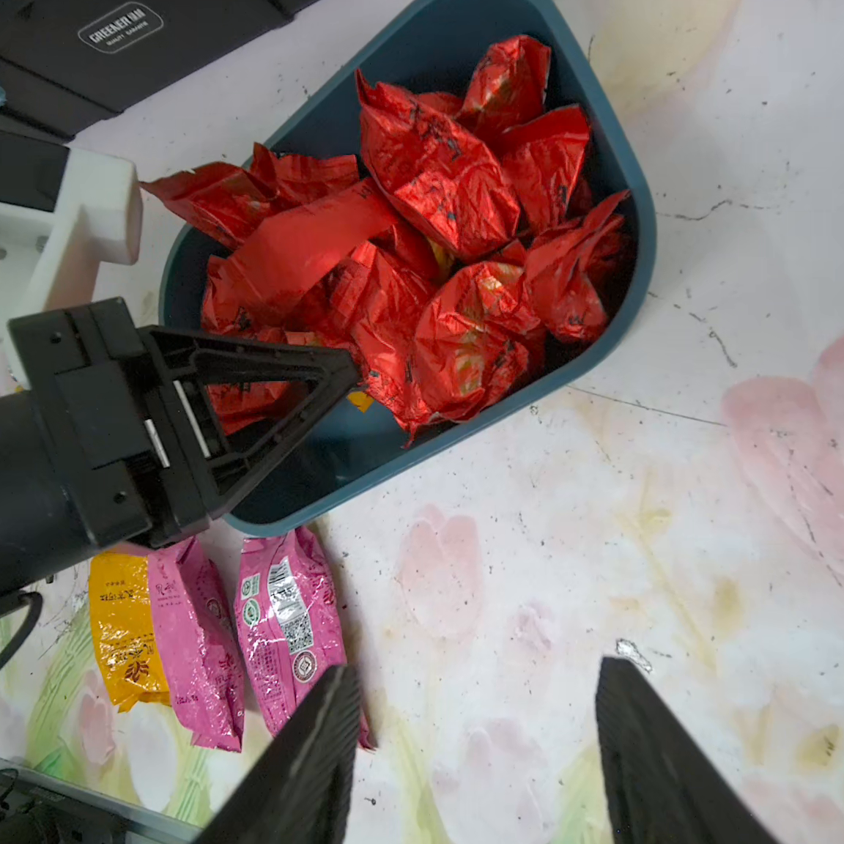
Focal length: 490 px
[request] Drag the pink tea bag at x=286, y=605 horizontally toward the nearest side edge of the frame. Which of its sides is at the back, right or left?
[reply] right
[request] Should a planner that only sees the right half of the picture be able to grasp the pink tea bag at x=286, y=605?
[reply] no
